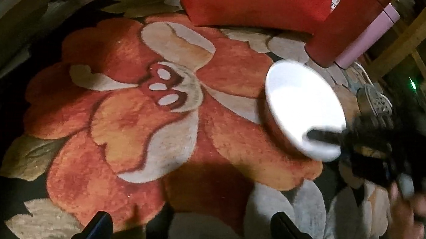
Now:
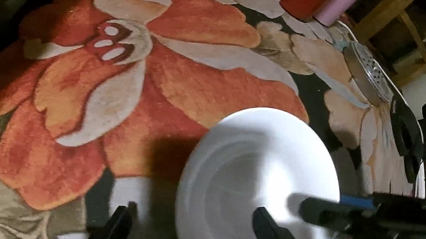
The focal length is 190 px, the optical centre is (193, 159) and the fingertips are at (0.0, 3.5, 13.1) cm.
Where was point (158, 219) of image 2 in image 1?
out of view
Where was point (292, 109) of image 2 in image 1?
[311, 161]
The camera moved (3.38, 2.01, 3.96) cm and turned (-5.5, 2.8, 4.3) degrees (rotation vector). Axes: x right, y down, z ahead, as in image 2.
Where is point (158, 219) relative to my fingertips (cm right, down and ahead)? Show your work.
Same point in image 1: out of view, so can't triangulate
Depth ≈ 13.0 cm
Right of the camera ≈ -2.5 cm
Down from the camera ≈ 4.4 cm
From the fingertips = (right, down, depth) − fingertips = (-2.5, 4.4, 13.0) − (0.0, 3.5, 13.1) = (-2.5, 0.9, -0.1) cm
If I closed now, would that point be between the fingertips? maybe
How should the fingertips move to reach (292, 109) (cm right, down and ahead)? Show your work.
Same point in image 1: (311, 161)
Lens distortion: too large to triangulate
Depth ≈ 17.3 cm
Right of the camera ≈ 10.3 cm
Down from the camera ≈ -5.1 cm
From the fingertips = (right, down, depth) − fingertips = (10.3, -5.1, 17.3) − (0.0, 3.5, 13.1) = (10.3, -8.6, 4.2) cm
If I closed now, would that point be between the fingertips? no
